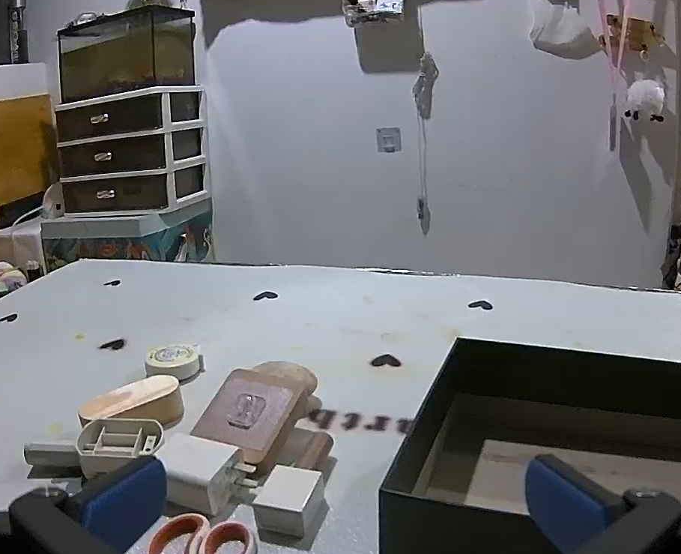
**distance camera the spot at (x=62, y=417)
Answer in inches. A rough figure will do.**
17 in

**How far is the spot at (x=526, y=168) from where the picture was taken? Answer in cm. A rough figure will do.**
117 cm

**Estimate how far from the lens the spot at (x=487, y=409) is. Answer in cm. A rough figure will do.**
39 cm

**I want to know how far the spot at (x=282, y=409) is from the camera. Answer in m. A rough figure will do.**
0.38 m

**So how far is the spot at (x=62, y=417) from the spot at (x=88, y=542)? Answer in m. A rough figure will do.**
0.42 m

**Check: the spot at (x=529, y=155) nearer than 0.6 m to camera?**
No

